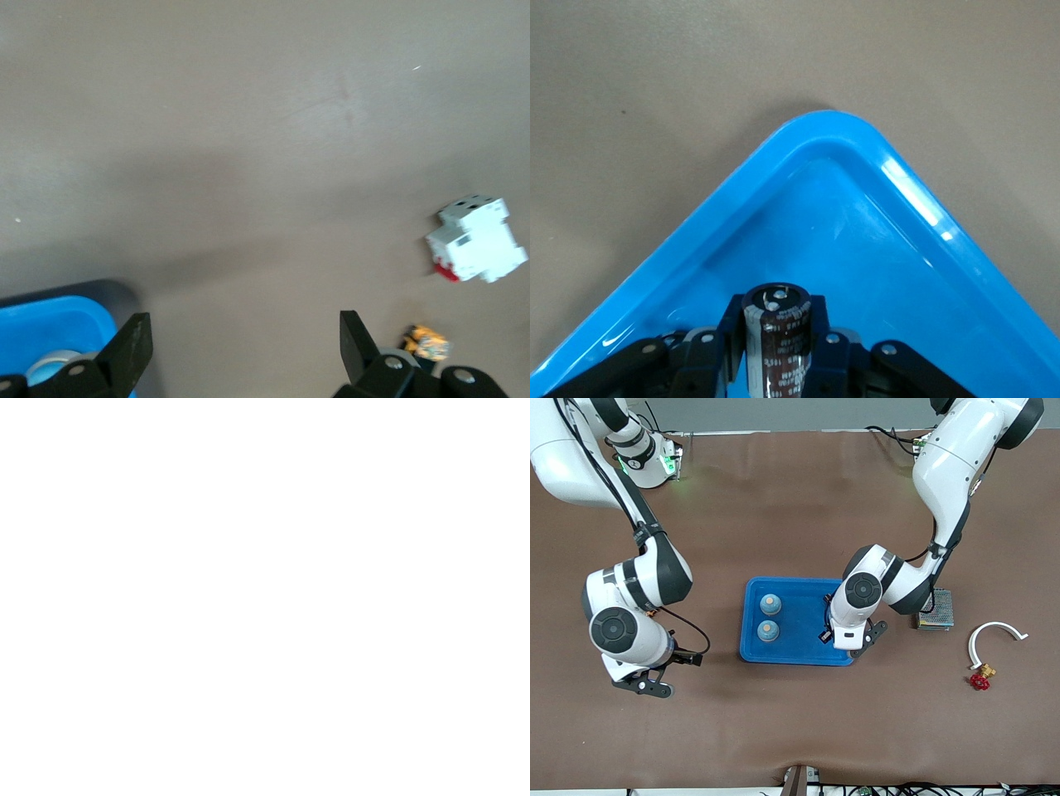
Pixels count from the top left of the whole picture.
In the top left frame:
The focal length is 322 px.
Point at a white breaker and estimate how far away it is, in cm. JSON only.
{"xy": [476, 240], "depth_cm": 30.3}
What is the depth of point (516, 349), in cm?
36.8
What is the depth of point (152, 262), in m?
0.316
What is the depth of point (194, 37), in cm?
28.6
